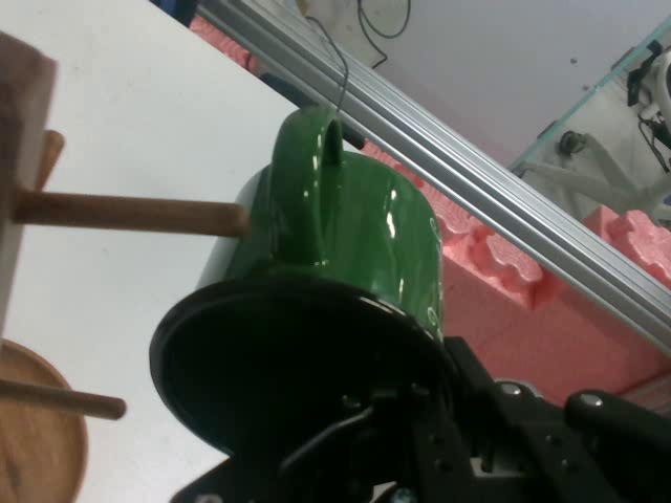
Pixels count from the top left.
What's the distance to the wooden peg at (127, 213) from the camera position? 7.1 in
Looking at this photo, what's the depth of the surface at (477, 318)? 46.9 in
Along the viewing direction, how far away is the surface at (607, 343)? 43.6 in
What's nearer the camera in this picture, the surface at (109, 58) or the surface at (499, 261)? The surface at (109, 58)
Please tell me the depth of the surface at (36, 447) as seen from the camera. 15.5 in
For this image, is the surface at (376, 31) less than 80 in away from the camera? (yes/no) Yes
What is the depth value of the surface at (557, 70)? 38.1 in
